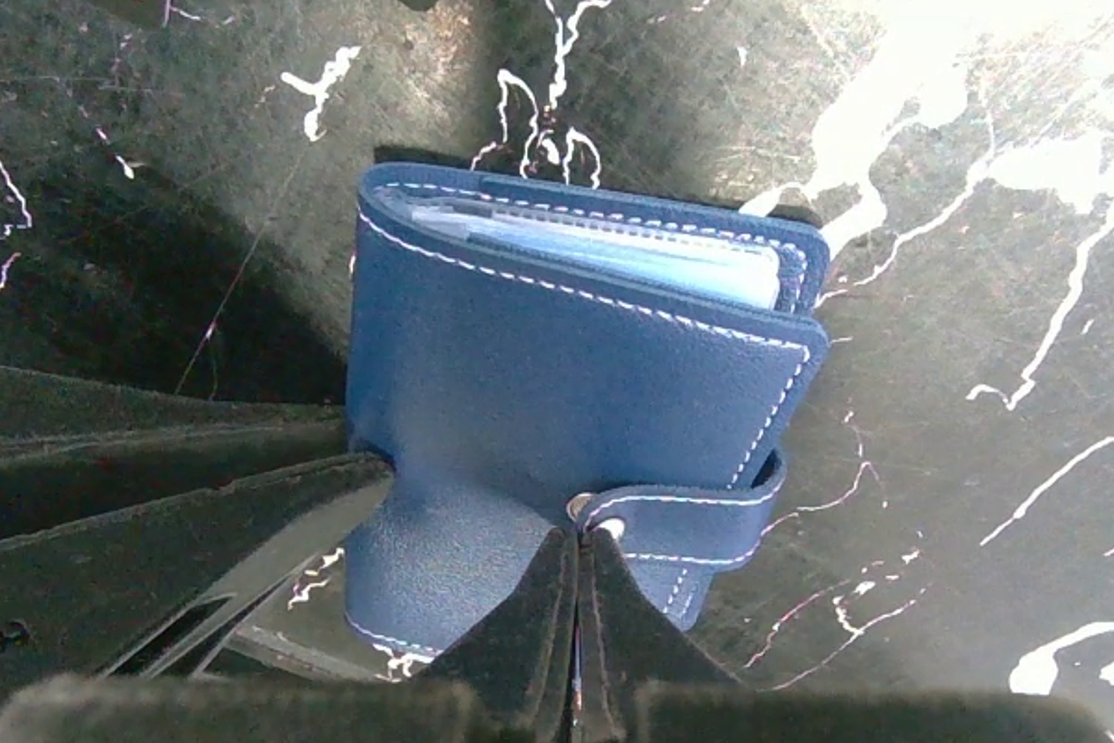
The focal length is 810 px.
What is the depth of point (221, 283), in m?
0.141
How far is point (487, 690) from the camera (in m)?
0.076
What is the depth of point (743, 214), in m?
0.131
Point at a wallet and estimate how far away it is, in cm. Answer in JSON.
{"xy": [589, 338], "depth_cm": 12.8}
